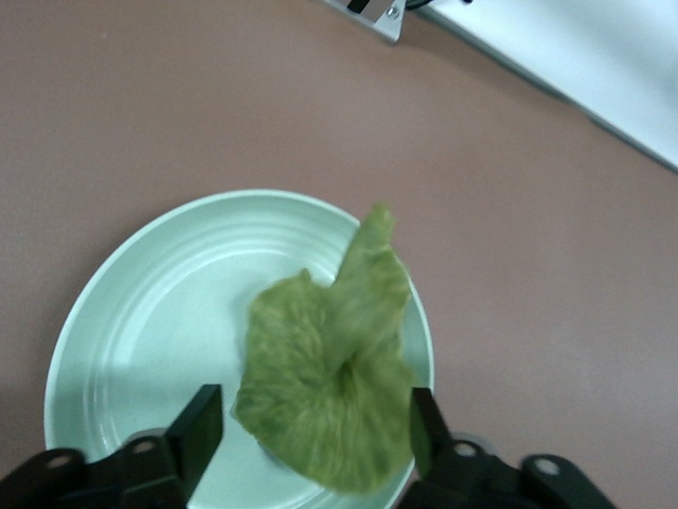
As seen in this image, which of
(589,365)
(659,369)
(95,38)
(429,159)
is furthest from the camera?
(659,369)

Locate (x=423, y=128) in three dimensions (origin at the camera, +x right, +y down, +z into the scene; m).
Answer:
(0.060, -0.097, 0.306)

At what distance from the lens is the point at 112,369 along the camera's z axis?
190 mm

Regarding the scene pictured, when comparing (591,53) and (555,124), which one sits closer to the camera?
(555,124)

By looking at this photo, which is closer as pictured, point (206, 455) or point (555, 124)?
point (206, 455)

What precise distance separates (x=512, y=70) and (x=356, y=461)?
349mm

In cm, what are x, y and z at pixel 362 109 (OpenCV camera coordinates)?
(1.4, -10.3, 28.4)

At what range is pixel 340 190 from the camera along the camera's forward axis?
0.880 feet

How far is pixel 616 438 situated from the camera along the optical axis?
0.362m

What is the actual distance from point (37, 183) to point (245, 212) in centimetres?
9.8

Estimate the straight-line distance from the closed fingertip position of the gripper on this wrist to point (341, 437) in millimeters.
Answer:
41

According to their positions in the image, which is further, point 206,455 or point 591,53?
point 591,53

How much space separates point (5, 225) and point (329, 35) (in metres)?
0.221

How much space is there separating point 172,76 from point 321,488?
246 mm

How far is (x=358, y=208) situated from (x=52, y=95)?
0.177 m

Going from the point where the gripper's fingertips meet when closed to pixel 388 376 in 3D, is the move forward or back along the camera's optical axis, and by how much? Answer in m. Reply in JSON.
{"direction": "forward", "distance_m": 0.031}

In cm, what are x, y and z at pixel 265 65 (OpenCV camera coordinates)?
(-4.8, -12.1, 25.6)

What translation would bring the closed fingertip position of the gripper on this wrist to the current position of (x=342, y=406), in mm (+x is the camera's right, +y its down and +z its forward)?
(11, 10, 37)

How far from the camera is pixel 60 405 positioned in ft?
0.558

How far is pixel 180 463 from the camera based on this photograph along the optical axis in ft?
0.381

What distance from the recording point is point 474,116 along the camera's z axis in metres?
0.333

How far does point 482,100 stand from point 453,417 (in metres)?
0.251

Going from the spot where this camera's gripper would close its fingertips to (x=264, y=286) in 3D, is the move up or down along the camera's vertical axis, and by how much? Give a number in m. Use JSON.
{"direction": "up", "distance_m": 0.047}

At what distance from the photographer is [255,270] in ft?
0.753

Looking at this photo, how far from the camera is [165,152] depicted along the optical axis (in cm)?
22.3

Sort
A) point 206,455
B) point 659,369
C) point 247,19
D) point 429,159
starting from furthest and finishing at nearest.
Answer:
point 659,369 → point 429,159 → point 247,19 → point 206,455

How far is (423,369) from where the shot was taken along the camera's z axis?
0.254m
